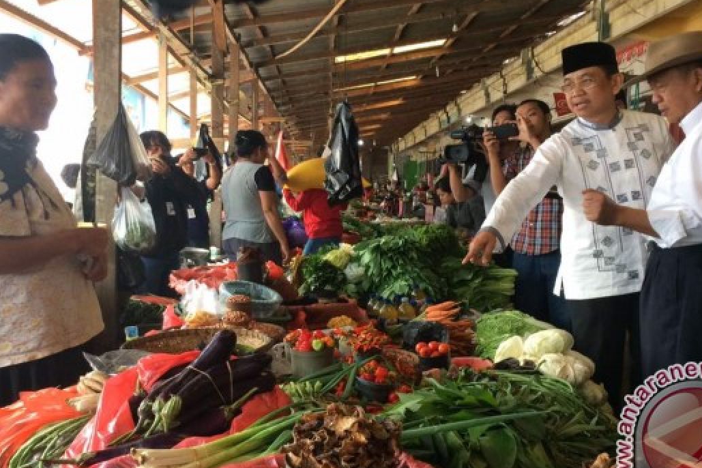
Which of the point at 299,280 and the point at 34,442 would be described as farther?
the point at 299,280

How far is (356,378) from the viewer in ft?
7.27

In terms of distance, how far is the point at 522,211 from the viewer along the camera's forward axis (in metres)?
2.86

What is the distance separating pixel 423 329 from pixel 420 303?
3.95 feet

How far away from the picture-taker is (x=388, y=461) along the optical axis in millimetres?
1252

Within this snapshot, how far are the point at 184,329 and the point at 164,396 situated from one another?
100cm

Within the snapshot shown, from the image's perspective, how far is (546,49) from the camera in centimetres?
1133

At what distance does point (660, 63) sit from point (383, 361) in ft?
5.66

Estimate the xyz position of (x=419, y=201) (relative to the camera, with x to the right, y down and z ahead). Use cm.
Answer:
(160, -75, 1366)

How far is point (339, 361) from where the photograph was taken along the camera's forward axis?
95.6 inches

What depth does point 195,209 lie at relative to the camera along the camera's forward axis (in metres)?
6.28

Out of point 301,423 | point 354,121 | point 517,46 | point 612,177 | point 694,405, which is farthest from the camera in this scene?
point 517,46

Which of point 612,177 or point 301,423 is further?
point 612,177

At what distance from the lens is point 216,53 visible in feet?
21.8

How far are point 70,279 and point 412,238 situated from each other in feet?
9.48

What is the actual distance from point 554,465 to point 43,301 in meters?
1.96

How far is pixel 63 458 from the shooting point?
163 centimetres

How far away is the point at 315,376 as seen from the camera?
2258 mm

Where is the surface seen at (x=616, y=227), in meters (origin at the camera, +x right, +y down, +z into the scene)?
(1.30, -0.03, 2.85)

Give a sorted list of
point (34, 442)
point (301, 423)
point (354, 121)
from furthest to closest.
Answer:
point (354, 121) → point (34, 442) → point (301, 423)

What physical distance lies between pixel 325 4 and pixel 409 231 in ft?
10.6

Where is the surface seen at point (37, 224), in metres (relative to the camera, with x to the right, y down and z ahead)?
(-1.22, -0.04, 2.33)

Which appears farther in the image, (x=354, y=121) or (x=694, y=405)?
(x=354, y=121)
